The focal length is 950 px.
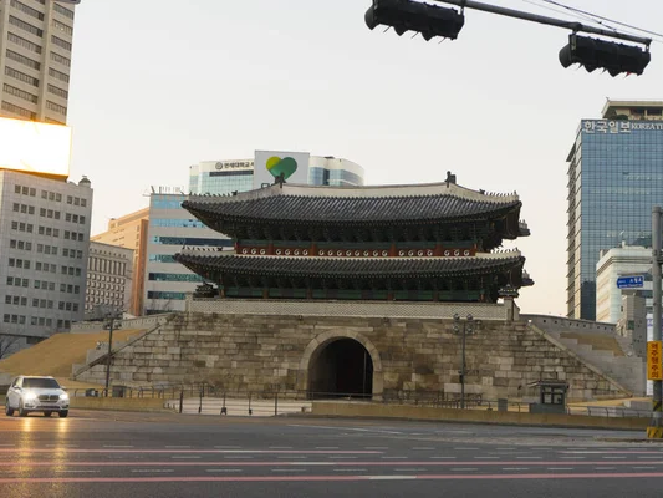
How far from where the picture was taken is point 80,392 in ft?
191

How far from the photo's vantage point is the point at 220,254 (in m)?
66.5

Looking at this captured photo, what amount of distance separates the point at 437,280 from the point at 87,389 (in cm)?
2287

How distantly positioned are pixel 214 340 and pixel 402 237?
47.2ft

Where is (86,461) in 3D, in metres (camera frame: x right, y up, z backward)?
(-4.25, -3.68, -16.52)

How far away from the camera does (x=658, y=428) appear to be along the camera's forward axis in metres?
30.9

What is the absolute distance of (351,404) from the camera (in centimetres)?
4840

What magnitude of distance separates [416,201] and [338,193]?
6.40 metres

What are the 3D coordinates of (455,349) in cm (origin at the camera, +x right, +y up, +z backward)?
(771, -621, -5885)

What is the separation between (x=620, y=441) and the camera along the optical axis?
2872cm

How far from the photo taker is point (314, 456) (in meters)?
19.4

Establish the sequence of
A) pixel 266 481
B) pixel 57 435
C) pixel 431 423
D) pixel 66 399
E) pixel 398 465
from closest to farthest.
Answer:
pixel 266 481
pixel 398 465
pixel 57 435
pixel 66 399
pixel 431 423

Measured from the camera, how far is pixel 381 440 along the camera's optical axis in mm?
26391

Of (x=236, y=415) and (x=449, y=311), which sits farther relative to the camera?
(x=449, y=311)

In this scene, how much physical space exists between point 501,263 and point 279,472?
45274 millimetres

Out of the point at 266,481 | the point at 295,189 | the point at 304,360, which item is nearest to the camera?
the point at 266,481

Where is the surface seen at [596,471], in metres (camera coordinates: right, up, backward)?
(4.96, -4.15, -17.72)

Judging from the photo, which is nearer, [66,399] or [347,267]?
[66,399]

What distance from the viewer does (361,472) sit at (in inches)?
643

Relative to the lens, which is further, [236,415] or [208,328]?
[208,328]

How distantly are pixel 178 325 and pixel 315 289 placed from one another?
31.1ft

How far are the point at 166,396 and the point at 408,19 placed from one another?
151 ft

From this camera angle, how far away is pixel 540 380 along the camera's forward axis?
5217cm
